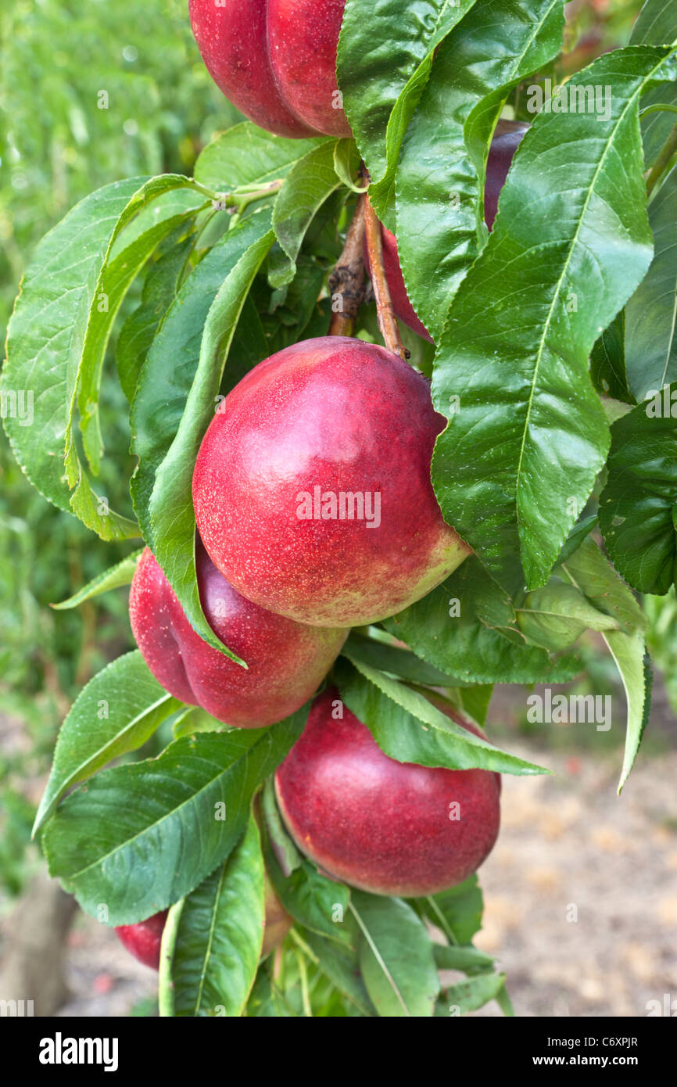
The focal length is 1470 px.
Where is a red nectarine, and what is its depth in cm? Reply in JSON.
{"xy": [325, 486], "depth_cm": 32.4}
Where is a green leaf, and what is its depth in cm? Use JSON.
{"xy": [190, 402], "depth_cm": 35.3}
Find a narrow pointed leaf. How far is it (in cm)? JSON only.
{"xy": [162, 819], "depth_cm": 43.9}
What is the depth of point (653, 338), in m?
0.350
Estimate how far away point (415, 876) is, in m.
0.446
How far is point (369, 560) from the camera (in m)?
0.331
